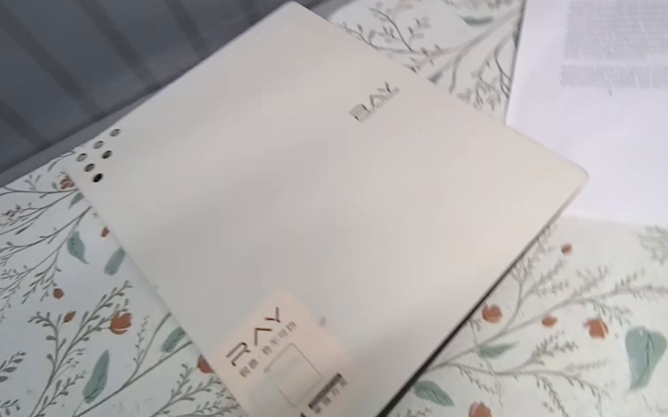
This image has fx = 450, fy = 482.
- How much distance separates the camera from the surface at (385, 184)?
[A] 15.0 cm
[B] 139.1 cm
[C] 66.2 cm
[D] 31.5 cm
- D
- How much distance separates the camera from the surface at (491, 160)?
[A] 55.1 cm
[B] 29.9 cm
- B
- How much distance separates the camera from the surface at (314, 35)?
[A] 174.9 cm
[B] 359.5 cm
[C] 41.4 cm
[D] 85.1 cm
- C
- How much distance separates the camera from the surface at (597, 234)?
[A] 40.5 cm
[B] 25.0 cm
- B
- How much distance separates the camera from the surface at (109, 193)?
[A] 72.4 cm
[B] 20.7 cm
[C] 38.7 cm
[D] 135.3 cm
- C
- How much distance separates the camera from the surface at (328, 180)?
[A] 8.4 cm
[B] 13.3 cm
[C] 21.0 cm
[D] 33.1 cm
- D
